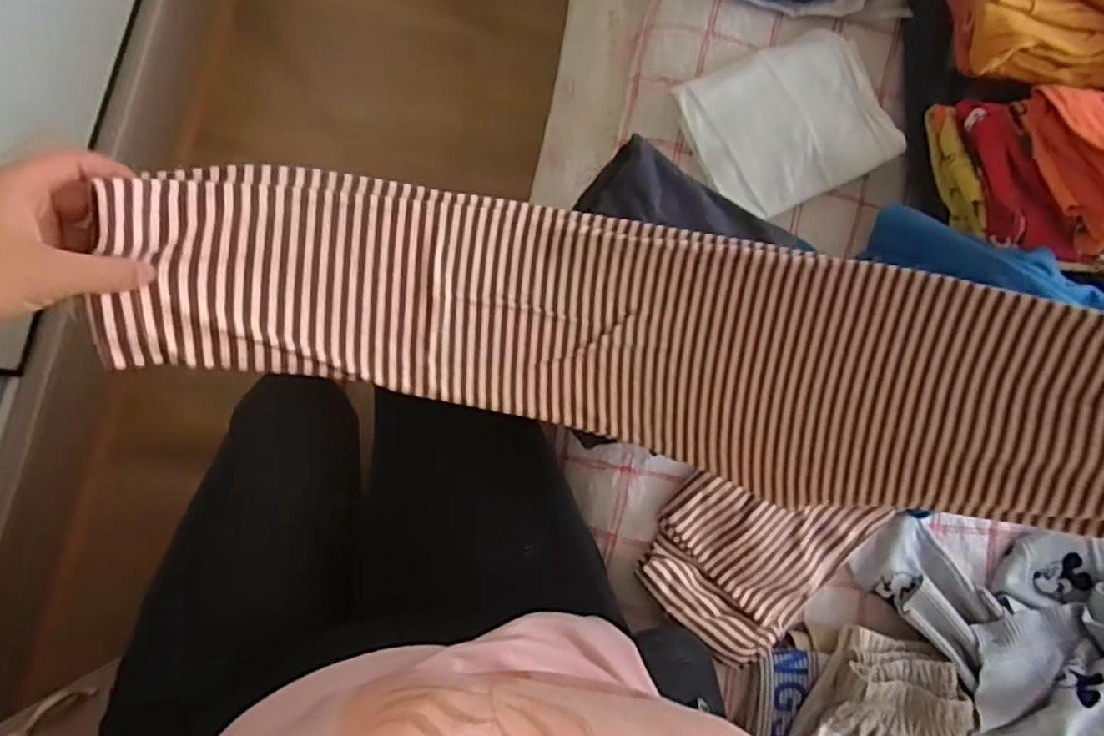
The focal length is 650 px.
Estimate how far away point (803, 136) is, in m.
0.595
